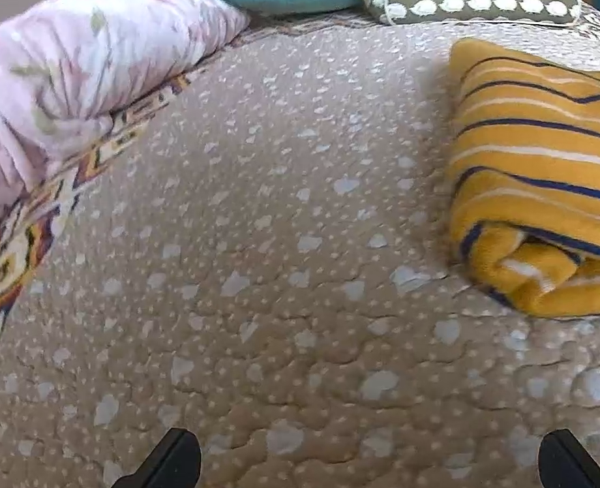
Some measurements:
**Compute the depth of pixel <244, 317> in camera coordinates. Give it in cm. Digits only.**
19.6

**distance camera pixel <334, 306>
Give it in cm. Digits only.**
18.7

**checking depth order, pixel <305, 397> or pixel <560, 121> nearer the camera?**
pixel <305, 397>

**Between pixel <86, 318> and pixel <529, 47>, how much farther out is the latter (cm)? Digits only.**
22.5

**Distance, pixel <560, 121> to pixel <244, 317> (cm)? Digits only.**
19.8

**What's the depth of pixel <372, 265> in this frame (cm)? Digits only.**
20.1

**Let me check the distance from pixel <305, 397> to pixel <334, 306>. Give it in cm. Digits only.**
4.8

